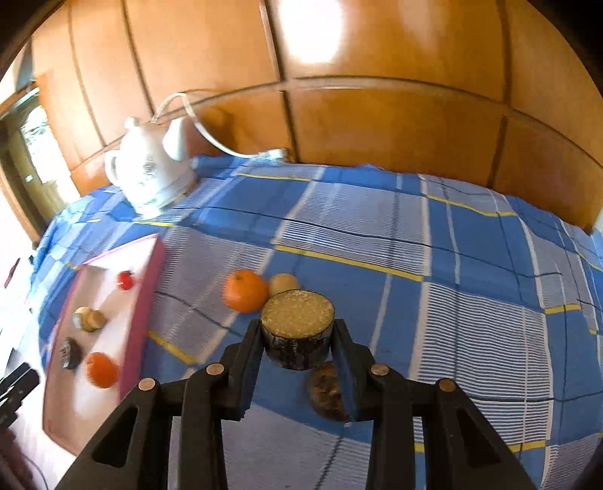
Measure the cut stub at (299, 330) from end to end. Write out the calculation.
Real size ≈ 3.2 cm
Endpoints: (261, 324), (331, 335)
Size in pixels = √((331 − 261)² + (335 − 324)²) = 71 px
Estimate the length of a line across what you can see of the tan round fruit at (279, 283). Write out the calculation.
Real size ≈ 2.7 cm
Endpoints: (268, 287), (296, 278)
Size in pixels = √((296 − 268)² + (287 − 278)²) = 29 px
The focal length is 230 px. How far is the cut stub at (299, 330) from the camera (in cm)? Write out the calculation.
Depth = focal length × real size ÷ size in pixels = 230 × 3.2 ÷ 71 = 10.4 cm
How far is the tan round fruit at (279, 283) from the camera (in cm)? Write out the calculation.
Depth = focal length × real size ÷ size in pixels = 230 × 2.7 ÷ 29 = 21.4 cm
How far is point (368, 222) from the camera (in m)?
0.273
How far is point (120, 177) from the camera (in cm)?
32.4
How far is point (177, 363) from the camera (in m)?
0.168
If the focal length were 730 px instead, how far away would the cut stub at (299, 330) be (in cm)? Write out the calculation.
Depth = focal length × real size ÷ size in pixels = 730 × 3.2 ÷ 71 = 32.9 cm
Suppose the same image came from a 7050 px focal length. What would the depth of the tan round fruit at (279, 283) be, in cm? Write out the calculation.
Depth = focal length × real size ÷ size in pixels = 7050 × 2.7 ÷ 29 = 656.4 cm
